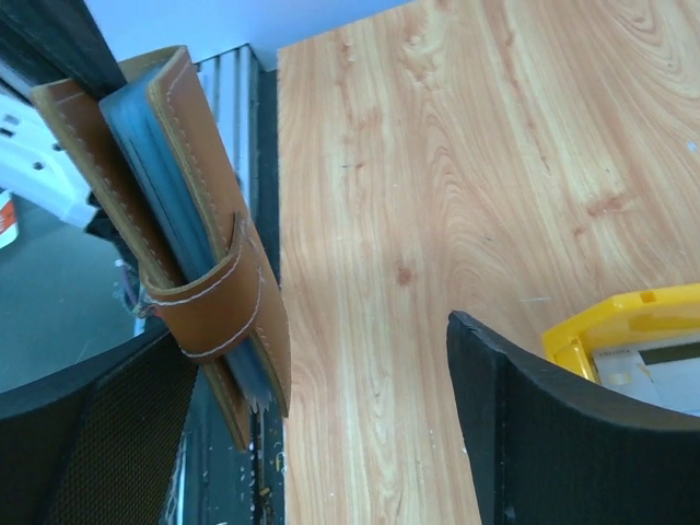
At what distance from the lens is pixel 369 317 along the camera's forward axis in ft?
1.293

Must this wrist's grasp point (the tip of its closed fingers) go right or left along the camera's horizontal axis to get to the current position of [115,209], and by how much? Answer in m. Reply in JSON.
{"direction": "left", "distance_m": 0.041}

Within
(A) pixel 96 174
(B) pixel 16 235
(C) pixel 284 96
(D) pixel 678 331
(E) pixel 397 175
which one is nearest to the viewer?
(A) pixel 96 174

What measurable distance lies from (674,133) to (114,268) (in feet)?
1.793

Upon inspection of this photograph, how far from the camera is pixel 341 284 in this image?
41.6cm

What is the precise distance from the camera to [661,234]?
34.8 cm

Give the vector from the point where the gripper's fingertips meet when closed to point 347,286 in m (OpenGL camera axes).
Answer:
(0.006, -0.002, -0.264)

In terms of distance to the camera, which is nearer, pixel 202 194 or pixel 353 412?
pixel 202 194

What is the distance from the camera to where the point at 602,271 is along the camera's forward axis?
1.149 ft

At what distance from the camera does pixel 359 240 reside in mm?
429

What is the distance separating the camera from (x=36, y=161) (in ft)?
1.043

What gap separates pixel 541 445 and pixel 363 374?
302mm

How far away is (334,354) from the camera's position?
0.390m

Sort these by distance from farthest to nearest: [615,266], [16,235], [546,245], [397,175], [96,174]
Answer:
[16,235]
[397,175]
[546,245]
[615,266]
[96,174]

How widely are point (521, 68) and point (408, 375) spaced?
313 millimetres

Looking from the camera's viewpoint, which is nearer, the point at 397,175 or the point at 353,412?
the point at 353,412

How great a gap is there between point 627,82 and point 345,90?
272mm

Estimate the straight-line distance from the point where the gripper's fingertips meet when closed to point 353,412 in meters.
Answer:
0.237

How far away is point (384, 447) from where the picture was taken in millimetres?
347

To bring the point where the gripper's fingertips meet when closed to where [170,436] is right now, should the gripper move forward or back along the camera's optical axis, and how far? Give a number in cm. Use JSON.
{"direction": "back", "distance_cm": 2.9}

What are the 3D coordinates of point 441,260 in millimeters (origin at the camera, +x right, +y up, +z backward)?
(76, 1, -396)

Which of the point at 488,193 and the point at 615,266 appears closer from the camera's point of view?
the point at 615,266

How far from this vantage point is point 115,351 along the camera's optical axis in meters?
0.105

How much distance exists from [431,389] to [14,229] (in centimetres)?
55.8

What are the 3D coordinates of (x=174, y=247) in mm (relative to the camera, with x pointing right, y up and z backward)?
(-40, 3, -106)

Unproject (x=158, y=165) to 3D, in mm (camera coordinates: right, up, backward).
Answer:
(-40, 20, -98)

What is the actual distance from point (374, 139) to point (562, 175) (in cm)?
18.0
